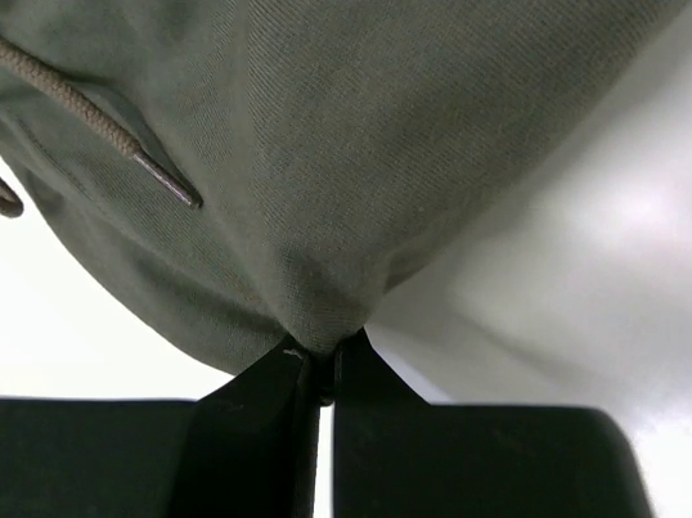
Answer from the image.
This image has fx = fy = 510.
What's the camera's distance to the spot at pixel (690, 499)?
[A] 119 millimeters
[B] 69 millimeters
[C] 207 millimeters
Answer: [A]
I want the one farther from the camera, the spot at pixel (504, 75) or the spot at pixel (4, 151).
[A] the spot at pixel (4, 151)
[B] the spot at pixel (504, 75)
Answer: [A]
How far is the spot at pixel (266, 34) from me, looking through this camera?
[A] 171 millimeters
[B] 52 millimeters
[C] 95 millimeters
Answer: [C]
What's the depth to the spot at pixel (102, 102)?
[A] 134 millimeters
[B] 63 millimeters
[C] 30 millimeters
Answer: [A]
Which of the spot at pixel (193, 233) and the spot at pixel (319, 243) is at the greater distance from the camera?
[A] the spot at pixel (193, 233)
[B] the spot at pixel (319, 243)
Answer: [A]
